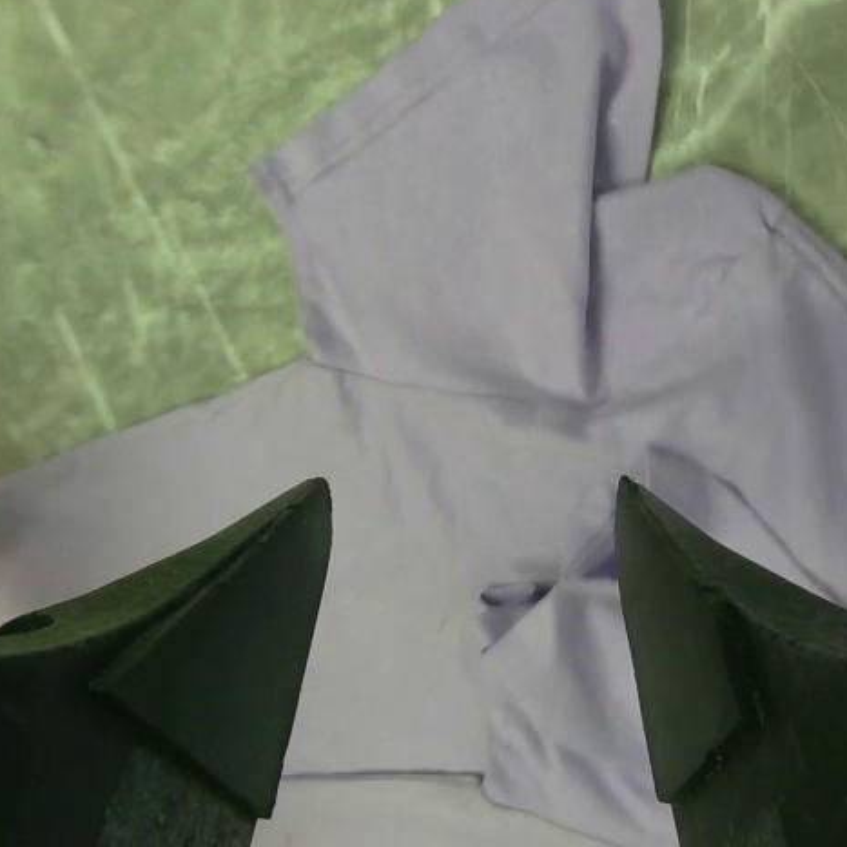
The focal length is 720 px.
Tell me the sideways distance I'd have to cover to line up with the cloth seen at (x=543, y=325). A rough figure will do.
2 centimetres to the right

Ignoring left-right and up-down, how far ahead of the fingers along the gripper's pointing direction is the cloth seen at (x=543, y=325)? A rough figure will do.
12 centimetres

